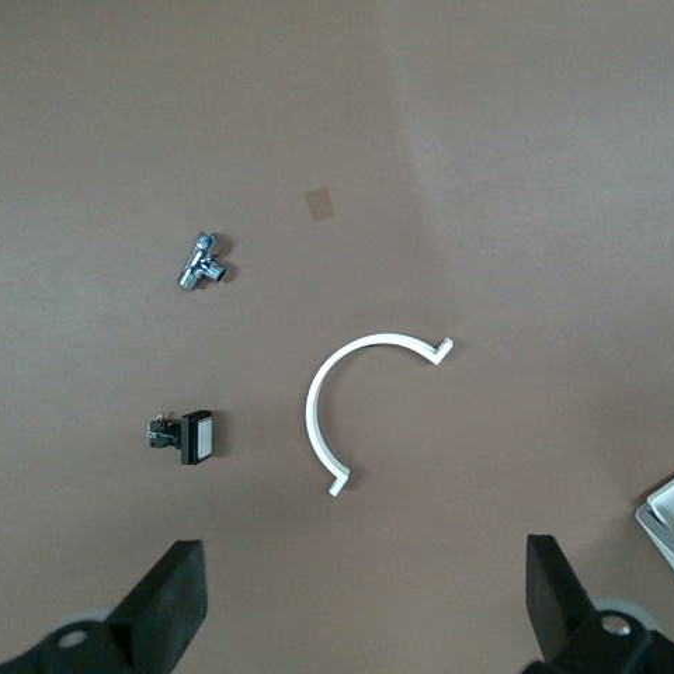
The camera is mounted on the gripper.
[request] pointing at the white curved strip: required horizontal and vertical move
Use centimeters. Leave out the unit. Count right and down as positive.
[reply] [0.0, -3.1]
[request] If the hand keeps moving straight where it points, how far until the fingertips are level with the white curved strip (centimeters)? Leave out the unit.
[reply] 39.3
